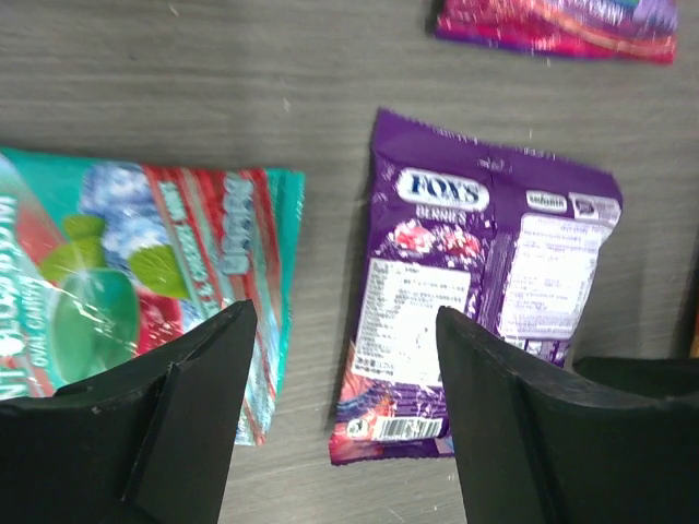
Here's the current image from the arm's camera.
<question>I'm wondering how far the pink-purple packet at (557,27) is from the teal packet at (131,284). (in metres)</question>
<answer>That's roughly 0.218 m.</answer>
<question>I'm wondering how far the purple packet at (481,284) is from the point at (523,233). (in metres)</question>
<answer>That's roughly 0.032 m.</answer>
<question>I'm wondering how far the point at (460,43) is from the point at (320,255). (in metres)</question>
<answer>That's roughly 0.121 m.</answer>
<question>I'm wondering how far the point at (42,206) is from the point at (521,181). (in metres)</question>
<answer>That's roughly 0.206 m.</answer>
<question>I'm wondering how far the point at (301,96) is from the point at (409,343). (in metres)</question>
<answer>That's roughly 0.125 m.</answer>
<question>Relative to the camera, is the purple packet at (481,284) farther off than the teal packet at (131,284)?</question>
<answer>yes</answer>
